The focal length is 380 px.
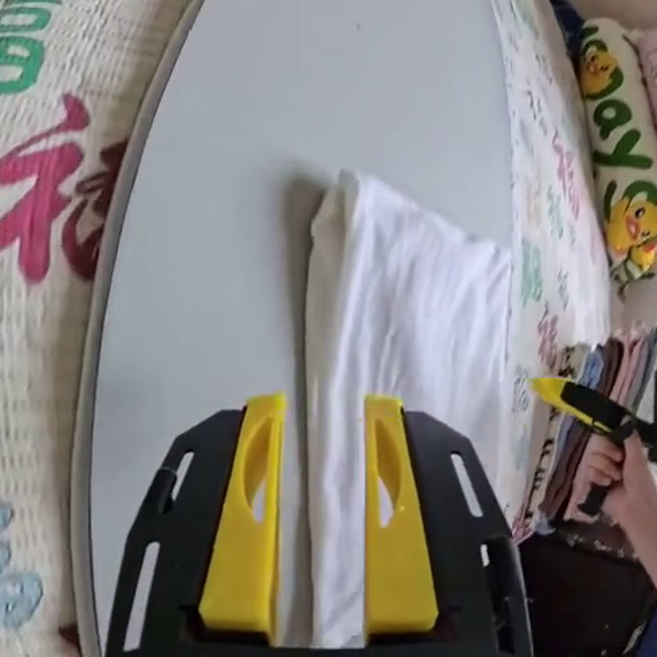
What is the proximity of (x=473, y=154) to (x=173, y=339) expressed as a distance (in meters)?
0.38

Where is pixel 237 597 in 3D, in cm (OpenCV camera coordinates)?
(-1.7, 4.9, 5.6)

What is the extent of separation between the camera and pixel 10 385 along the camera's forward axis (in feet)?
0.43

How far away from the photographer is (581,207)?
79.2 cm

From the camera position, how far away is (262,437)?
0.10m

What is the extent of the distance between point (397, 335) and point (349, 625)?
0.23 meters

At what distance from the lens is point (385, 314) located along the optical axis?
0.820ft

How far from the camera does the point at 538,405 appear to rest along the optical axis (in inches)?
21.88

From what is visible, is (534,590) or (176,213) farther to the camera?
(534,590)

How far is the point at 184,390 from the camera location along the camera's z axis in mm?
175

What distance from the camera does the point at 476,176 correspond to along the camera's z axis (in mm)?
384

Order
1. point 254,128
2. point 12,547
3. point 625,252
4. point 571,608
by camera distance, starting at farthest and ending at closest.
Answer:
point 625,252, point 571,608, point 254,128, point 12,547

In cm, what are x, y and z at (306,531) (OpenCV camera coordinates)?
(-1.4, 13.1, 22.0)

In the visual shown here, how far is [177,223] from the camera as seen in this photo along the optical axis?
0.581ft

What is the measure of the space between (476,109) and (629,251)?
3.363 ft

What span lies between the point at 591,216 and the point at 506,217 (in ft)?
2.47

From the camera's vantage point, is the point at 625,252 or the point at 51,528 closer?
the point at 51,528

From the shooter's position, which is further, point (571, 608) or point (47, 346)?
point (571, 608)

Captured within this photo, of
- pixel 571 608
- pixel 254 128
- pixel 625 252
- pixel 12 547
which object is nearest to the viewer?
pixel 12 547

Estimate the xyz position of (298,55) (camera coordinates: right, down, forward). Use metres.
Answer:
(-0.020, -0.193, 0.230)

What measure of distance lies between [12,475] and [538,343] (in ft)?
2.08

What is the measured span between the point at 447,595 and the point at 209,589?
1.79 inches

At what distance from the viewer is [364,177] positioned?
0.23 meters
